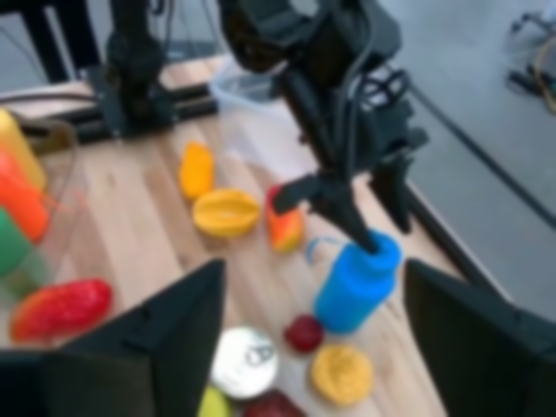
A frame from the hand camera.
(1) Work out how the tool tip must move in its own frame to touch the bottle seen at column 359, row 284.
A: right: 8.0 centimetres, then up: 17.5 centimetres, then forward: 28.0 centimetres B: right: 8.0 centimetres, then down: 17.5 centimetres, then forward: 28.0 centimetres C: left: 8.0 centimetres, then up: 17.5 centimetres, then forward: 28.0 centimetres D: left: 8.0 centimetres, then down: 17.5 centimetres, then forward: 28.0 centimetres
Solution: B
